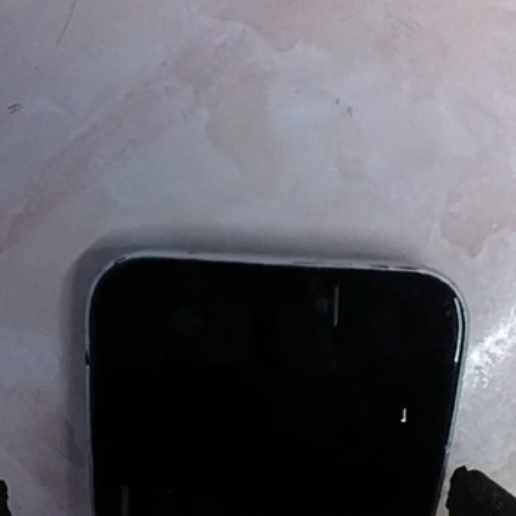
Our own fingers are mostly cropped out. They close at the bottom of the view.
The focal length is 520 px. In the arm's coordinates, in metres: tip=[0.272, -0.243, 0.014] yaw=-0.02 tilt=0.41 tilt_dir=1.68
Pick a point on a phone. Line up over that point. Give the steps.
Phone: pixel (271, 400)
Where the gripper would land: (230, 506)
Gap right in the image: about 0.009 m
Gap up in the image: about 0.023 m
Image right, in the arm's axes = (cos(yaw), sin(yaw)) = (cos(-0.02), sin(-0.02)) = (1.000, -0.020)
Image up, in the arm's axes = (-sin(yaw), cos(yaw)) = (0.020, 1.000)
Move = gap right * image right + gap up * image up = 0.009 * (1.000, -0.020) + 0.023 * (0.020, 1.000) = (0.009, 0.023) m
Target = tip + move = (0.272, -0.243) + (0.009, 0.023) = (0.281, -0.220) m
Length of the move = sqrt(0.009^2 + 0.023^2) = 0.025 m
Already lined up (within 0.02 m)? 0.025 >= 0.02, so no
